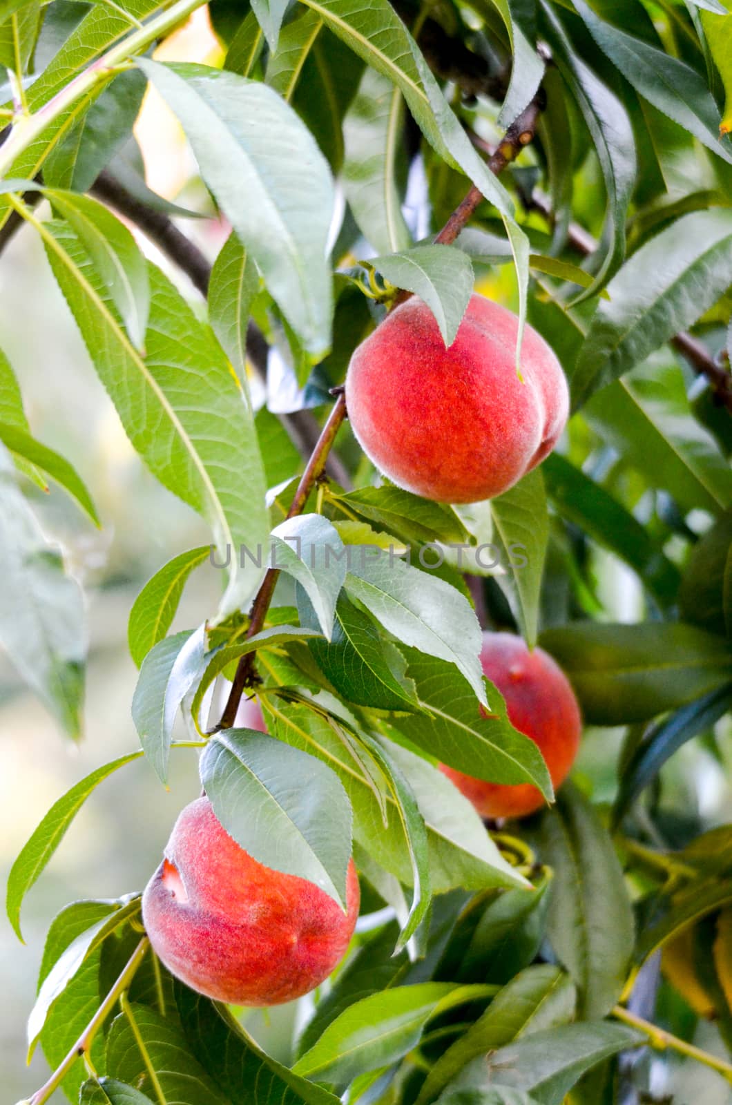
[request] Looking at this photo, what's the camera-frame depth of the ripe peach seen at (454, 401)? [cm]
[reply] I'd say 55.4cm.
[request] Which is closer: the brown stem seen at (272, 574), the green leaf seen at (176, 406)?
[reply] The green leaf is the nearer one.
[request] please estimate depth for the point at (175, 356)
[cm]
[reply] Maybe 47.2cm.
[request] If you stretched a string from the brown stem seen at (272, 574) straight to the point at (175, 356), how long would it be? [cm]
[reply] Somewhere around 10.4cm.
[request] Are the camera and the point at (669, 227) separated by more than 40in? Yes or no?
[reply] no
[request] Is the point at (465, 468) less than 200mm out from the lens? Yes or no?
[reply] no
